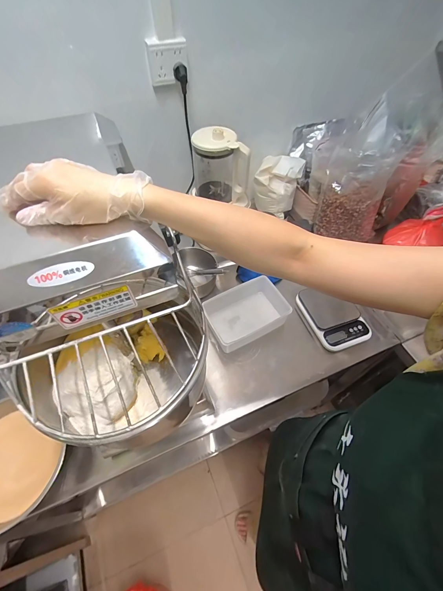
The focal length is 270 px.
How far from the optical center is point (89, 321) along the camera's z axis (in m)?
0.353

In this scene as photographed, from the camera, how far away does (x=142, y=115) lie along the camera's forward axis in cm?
79.0

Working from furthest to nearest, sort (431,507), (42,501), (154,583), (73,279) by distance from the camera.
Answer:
(154,583) → (42,501) → (73,279) → (431,507)

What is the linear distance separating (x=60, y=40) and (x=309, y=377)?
105.7 cm

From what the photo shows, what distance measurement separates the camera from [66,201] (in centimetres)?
29.1

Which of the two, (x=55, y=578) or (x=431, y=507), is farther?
(x=55, y=578)

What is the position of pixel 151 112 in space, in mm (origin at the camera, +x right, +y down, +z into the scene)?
(-202, -529, 775)

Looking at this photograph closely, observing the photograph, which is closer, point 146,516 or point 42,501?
point 42,501

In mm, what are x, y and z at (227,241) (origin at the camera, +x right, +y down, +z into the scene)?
(8, -69, 338)

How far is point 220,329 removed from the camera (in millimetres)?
762

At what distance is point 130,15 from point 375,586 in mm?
999

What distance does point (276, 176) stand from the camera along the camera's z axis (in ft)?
3.094

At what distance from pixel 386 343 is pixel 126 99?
3.269 ft

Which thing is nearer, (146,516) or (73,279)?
(73,279)

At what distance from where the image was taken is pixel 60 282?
0.974 feet

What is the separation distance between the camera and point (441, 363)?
0.859 ft

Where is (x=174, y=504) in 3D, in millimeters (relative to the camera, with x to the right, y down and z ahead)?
(-209, 930, 1189)

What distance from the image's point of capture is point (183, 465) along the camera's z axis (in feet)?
3.899

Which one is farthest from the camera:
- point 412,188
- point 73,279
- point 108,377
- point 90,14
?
point 412,188

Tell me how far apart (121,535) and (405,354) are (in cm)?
131.0

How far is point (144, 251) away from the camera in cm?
32.0

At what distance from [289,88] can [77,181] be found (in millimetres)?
786

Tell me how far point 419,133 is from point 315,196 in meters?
0.481
